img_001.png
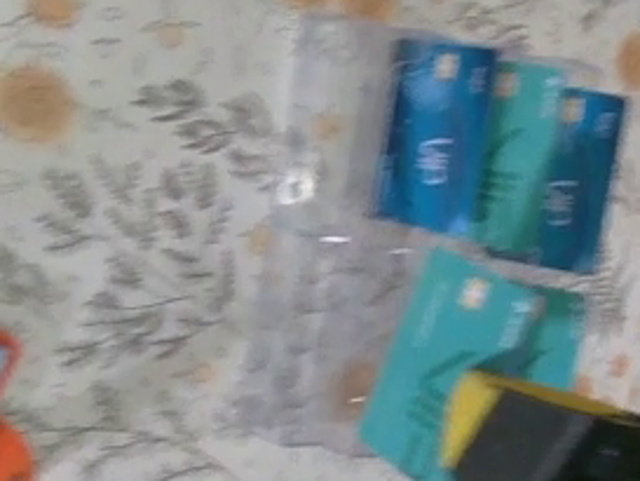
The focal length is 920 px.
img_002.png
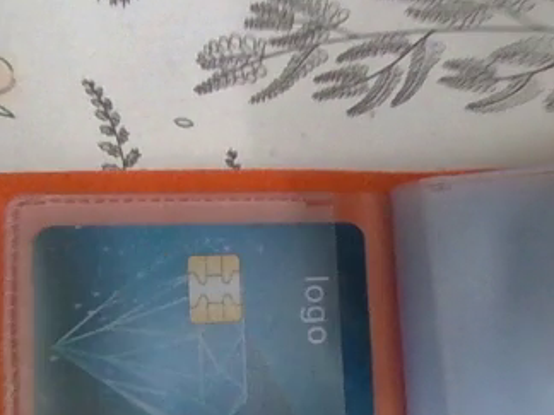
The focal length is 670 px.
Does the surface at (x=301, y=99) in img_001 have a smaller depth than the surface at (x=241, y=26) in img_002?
No
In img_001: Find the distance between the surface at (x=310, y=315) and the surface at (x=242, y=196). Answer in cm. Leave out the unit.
7.4
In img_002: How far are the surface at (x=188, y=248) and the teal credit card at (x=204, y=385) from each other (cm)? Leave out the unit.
2.1
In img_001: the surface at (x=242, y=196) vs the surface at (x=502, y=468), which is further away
surface at (x=242, y=196)
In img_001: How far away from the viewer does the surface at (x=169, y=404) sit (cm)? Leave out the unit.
42.0
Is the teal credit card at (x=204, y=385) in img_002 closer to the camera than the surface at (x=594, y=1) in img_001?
Yes
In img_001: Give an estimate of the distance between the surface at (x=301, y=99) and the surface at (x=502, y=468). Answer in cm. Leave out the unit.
22.0
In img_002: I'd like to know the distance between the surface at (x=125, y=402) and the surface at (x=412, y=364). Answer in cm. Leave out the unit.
4.9
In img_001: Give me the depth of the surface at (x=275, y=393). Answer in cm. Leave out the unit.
45.7
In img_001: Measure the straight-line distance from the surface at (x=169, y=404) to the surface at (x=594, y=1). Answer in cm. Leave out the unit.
36.2
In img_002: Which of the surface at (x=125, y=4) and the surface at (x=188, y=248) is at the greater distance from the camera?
surface at (x=125, y=4)
